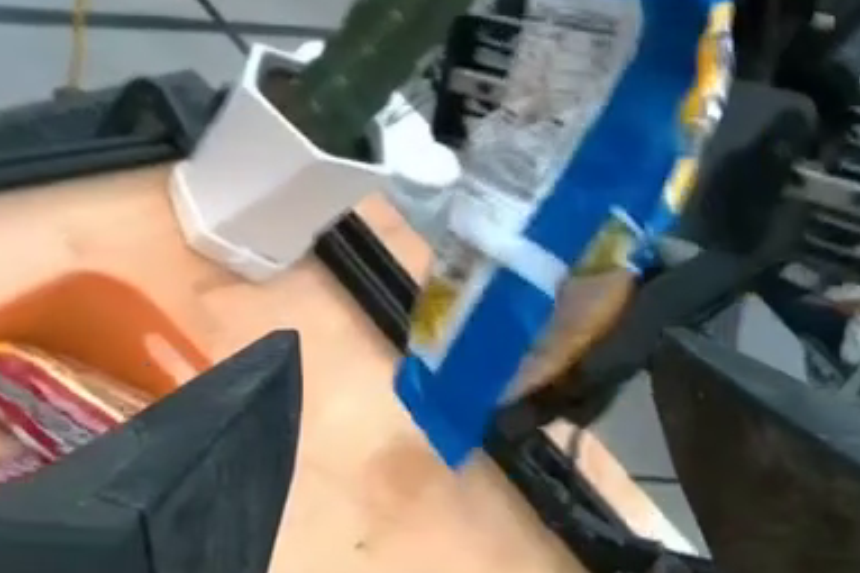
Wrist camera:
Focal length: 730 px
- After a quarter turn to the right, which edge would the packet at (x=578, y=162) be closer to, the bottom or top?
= bottom
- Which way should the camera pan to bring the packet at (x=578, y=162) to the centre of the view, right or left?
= right
